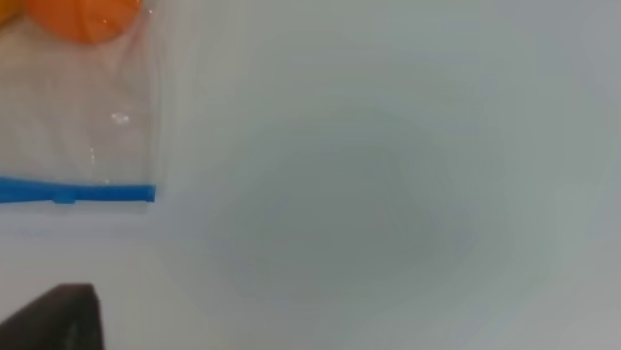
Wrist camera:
how far from the bag at (63, 14) are the gripper tips right now
Tell me briefly.

Something like 41.6 cm.

